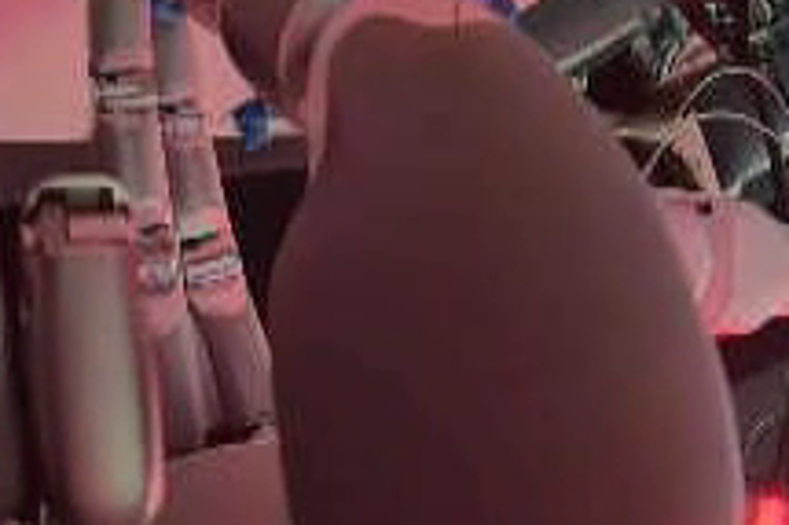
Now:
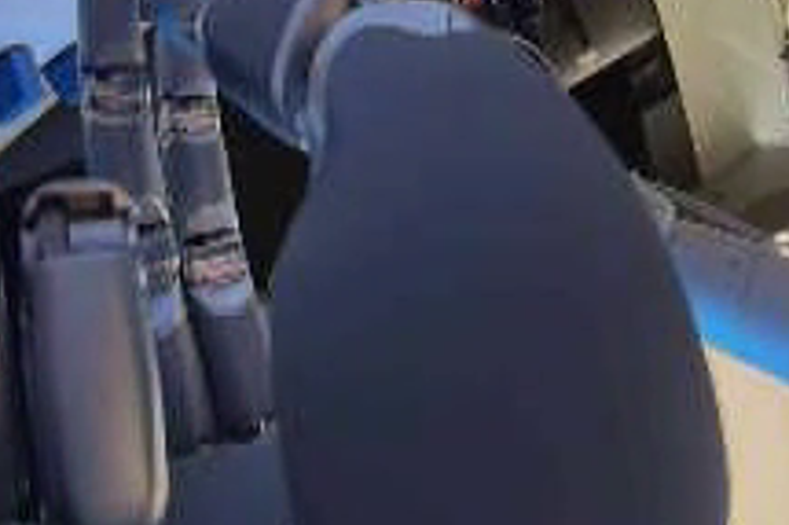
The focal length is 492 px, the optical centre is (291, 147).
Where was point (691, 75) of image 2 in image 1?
out of view
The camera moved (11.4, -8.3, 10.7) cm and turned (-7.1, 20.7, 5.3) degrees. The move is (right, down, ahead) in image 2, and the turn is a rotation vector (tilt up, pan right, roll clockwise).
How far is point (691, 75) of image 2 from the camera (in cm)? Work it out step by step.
In image 1: out of view, so can't triangulate
Depth by eye ≈ 224.6 cm
